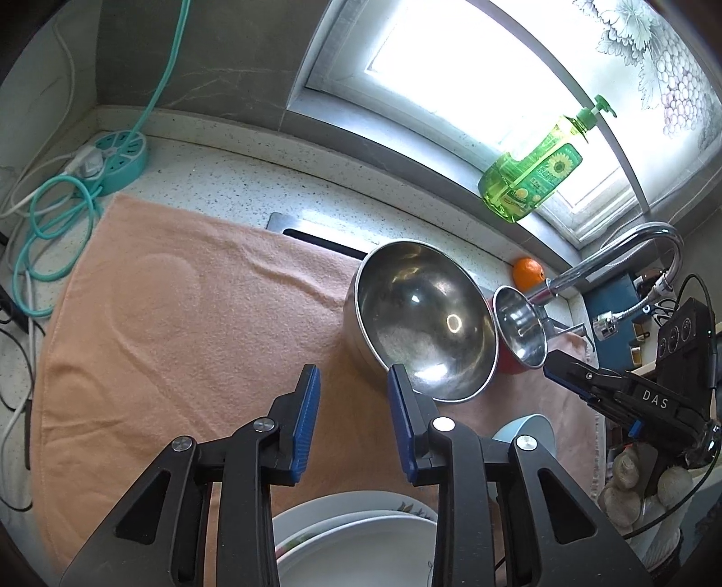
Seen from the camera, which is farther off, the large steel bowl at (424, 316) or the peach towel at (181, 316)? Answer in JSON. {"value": "large steel bowl"}
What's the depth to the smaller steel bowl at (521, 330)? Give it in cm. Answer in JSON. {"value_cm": 32.4}
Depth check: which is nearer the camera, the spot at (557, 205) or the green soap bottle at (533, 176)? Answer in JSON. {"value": "green soap bottle at (533, 176)"}
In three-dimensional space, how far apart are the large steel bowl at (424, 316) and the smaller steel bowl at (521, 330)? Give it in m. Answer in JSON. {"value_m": 0.172}
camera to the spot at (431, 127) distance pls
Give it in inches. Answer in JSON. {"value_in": 15.8}
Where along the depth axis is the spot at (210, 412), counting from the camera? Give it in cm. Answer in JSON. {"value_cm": 17.1}
